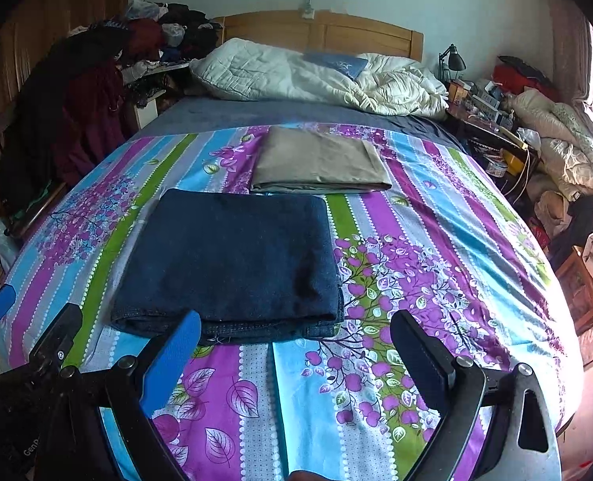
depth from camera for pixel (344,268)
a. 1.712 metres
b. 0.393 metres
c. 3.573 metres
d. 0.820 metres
b
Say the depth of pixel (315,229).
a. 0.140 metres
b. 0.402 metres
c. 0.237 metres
b
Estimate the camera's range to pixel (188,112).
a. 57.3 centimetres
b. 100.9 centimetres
b
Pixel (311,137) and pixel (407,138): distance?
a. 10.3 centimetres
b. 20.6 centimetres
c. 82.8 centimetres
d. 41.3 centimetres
d
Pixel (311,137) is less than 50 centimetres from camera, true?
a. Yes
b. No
b
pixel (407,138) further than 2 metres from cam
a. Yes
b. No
b
